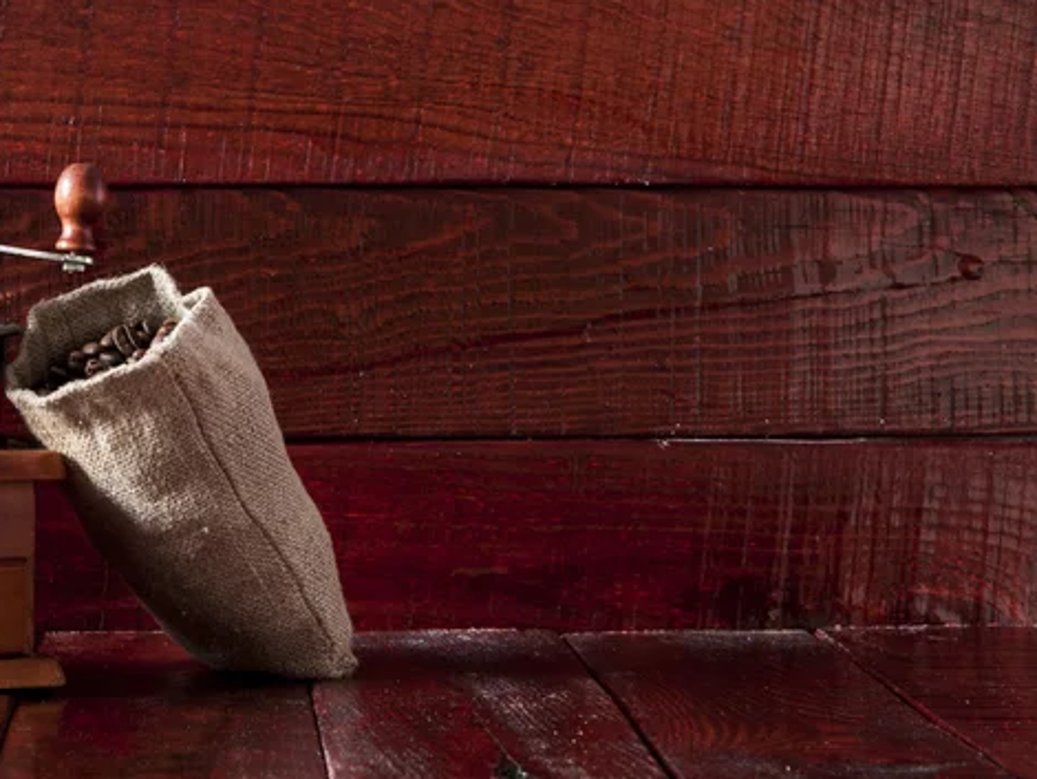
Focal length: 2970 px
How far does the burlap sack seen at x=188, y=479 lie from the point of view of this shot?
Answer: approximately 44.2 inches
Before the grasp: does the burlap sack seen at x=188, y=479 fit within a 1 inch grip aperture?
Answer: no
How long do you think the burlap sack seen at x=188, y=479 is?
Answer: approximately 6.7 inches
